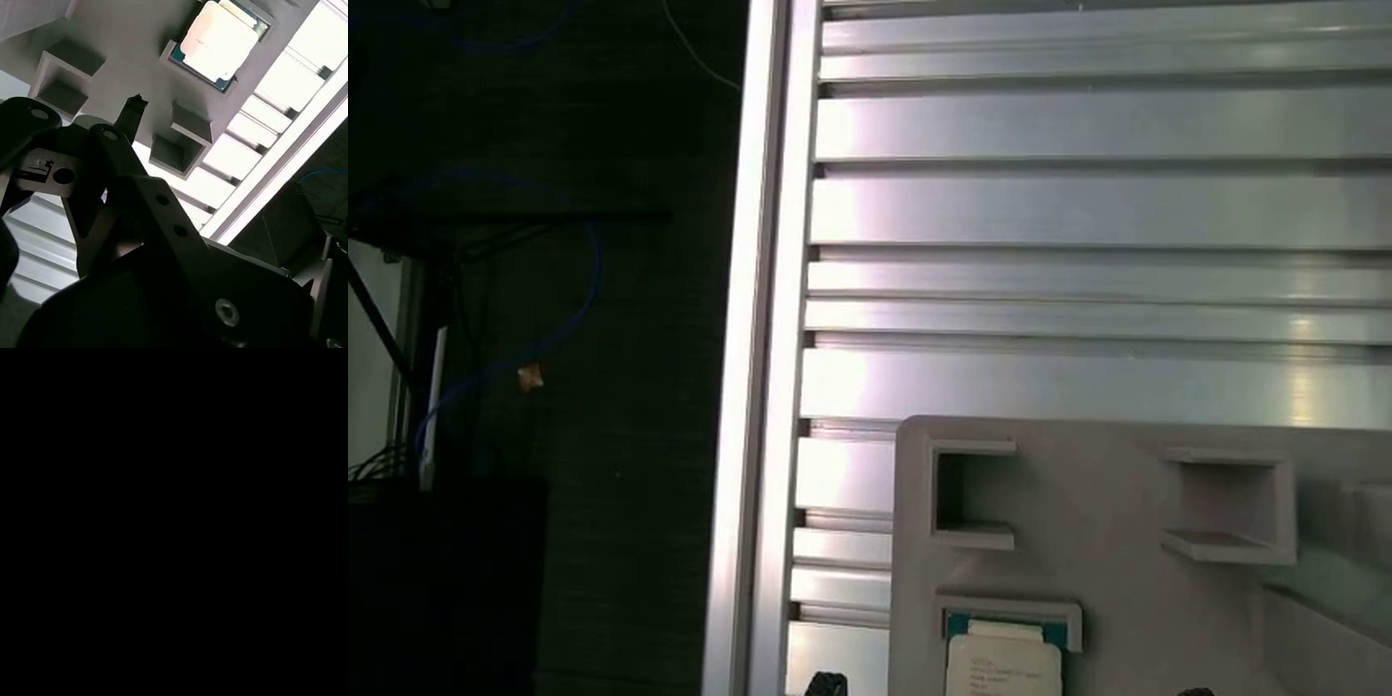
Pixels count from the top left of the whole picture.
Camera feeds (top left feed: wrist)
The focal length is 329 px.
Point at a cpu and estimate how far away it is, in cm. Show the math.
Location: (220, 31)
Endpoints: (195, 73), (239, 6)
Size in pixels = √((239 - 195)² + (73 - 6)²) = 80 px
Physical size ≈ 5.1 cm
Distance from the camera = focal length × physical size / size in pixels = 329 × 5.1 / 80 = 21.0 cm
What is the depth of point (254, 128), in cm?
27.7
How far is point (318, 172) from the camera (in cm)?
126.8
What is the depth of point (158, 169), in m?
0.30
